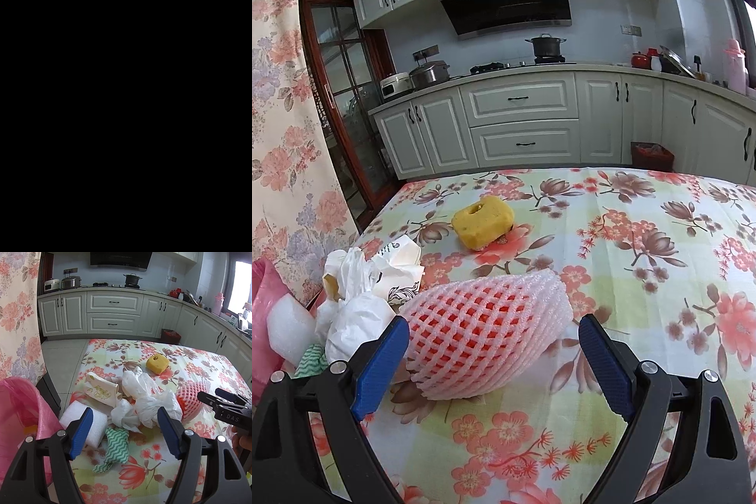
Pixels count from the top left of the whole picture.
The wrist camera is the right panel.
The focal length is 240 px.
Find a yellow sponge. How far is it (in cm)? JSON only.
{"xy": [483, 227], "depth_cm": 26.2}
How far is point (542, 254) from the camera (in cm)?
25.3
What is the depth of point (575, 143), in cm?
139.8
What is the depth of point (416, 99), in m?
1.37
